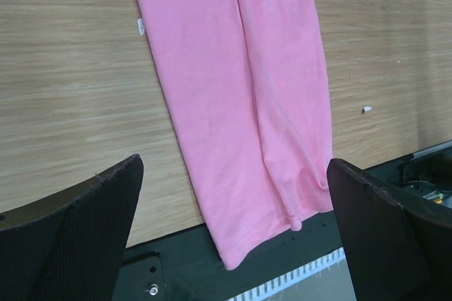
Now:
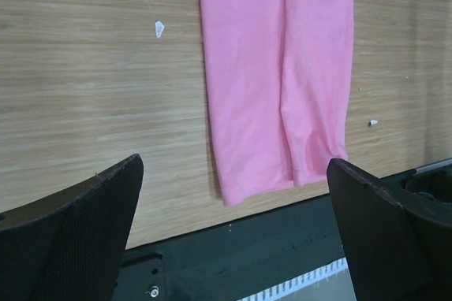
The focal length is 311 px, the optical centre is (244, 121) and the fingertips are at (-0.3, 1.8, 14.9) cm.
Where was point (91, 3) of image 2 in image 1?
[70, 3]
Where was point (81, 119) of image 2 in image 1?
[69, 120]
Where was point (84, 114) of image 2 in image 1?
[71, 115]
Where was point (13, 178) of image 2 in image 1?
[3, 183]
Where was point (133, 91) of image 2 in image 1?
[119, 89]
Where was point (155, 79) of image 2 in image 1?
[140, 77]
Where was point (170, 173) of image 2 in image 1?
[162, 170]
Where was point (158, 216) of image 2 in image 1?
[153, 214]
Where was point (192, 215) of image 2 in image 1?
[186, 212]
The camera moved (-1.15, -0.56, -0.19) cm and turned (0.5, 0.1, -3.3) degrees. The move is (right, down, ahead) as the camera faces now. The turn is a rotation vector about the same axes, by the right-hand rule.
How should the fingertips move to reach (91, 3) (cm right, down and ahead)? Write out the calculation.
Match in image 1: (70, 3)
Lens distortion: small
Without the rotation = (70, 3) rotated by (-0.5, -0.1, 3.3) degrees = (77, -4)
Disparity in x = 77 − 91 = -14 px
Pixels from centre = 77 − 244 = -167 px
Depth = (focal length × move right − pixels from centre × move ahead) ÷ disparity = (311 × (-1.15) − (-167) × (-0.19)) ÷ (-14) = (-357.65 − 31.73) ÷ (-14) = -389.38 ÷ (-14) = 27.8 cm
Right of the camera ≈ -13.9 cm
Down from the camera ≈ -10.7 cm
From the fingertips = (right, down, depth) − fingertips = (-13.9, -10.7, 27.8) − (-0.3, 1.8, 14.9) = (-13.6, -12.5, 12.9) cm
If I closed now, would that point be between the fingertips? no
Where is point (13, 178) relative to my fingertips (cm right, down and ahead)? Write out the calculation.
Match in image 1: (3, 183)
Lens distortion: small
Without the rotation = (3, 183) rotated by (-0.5, -0.1, 3.3) degrees = (-2, 172)
Disparity in x = -2 − 13 = -15 px
Pixels from centre = -2 − 244 = -246 px
Depth = (focal length × move right − pixels from centre × move ahead) ÷ disparity = (311 × (-1.15) − (-246) × (-0.19)) ÷ (-15) = (-357.65 − 46.74) ÷ (-15) = -404.39 ÷ (-15) = 27.0 cm
Right of the camera ≈ -20.4 cm
Down from the camera ≈ 5.0 cm
From the fingertips = (right, down, depth) − fingertips = (-20.4, 5.0, 27.0) − (-0.3, 1.8, 14.9) = (-20.1, 3.2, 12.1) cm
If I closed now, would that point be between the fingertips? no
